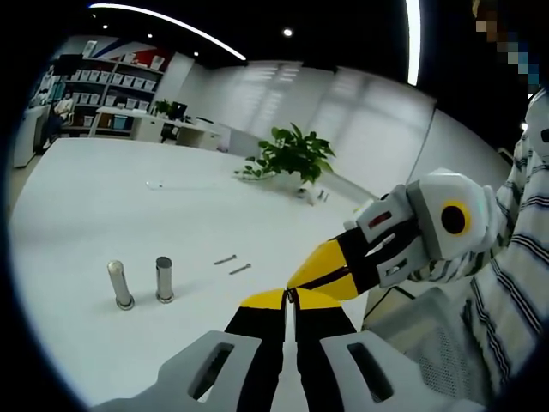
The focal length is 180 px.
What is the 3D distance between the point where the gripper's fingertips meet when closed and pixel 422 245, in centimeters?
12.5

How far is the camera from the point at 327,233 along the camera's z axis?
680 millimetres

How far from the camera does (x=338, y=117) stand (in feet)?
7.97

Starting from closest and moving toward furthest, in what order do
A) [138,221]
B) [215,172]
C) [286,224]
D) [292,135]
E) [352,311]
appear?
[138,221], [352,311], [286,224], [215,172], [292,135]

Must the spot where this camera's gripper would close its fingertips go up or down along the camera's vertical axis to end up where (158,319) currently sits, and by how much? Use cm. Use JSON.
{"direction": "down", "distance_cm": 7.1}

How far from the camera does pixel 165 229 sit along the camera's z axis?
29.4 centimetres

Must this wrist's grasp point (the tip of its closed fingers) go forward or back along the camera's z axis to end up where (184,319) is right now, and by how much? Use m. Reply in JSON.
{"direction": "forward", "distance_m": 0.051}

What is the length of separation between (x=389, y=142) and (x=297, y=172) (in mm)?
1950

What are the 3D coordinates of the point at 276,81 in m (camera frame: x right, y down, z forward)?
(-0.199, -2.535, 2.918)

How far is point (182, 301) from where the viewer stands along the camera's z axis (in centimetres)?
18.9

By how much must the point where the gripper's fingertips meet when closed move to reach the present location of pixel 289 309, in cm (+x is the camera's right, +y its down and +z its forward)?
(0.1, 10.5, 15.4)

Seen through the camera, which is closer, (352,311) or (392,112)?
(352,311)

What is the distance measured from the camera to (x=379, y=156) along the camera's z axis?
2191 millimetres

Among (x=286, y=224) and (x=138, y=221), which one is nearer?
(x=138, y=221)

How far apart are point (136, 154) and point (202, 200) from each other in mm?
422

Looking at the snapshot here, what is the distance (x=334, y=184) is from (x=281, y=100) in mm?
1819

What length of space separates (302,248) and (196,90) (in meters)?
6.04

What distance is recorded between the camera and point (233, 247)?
13.92 inches

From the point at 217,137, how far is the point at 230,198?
9.843ft

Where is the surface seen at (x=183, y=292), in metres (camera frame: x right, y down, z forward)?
(-0.143, 0.113, 0.203)

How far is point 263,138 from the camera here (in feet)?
10.13

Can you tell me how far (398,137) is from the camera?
202.8 centimetres

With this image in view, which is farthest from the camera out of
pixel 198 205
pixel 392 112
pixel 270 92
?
pixel 270 92

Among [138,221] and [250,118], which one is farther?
[250,118]

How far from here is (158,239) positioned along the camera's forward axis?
260 mm

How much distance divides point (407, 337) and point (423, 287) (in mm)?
2523

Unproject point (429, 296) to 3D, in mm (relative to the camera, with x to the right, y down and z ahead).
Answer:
(240, 145, 209)
